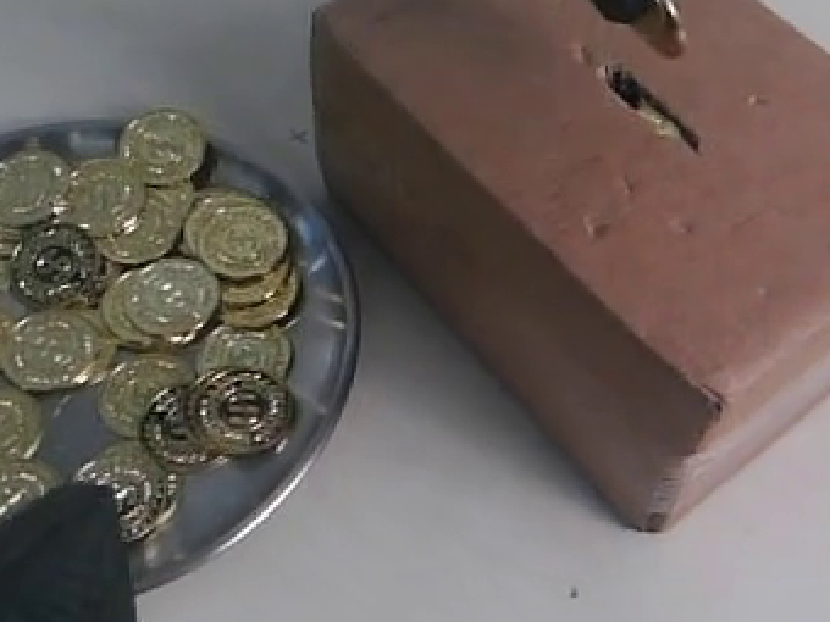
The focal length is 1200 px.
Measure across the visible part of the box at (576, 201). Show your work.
Actual size ≈ 16.3 cm
Edges: (446, 318), (780, 18)
Size in the image = √((780 − 446)² + (318 − 18)²) = 449 px
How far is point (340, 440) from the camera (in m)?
0.433
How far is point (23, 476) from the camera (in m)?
0.411
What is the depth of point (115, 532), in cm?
11.8
